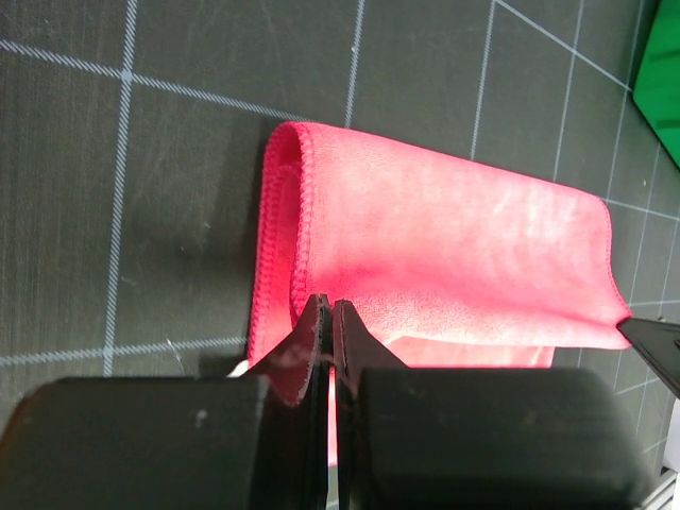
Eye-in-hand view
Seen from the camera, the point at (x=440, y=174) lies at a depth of 8.4 in.
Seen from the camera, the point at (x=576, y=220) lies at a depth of 11.5 in.
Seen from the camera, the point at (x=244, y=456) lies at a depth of 1.2 in.
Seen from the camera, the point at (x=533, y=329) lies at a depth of 9.4 in.
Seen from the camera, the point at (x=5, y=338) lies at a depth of 5.8 in.
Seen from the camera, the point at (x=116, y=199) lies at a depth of 6.3 in.
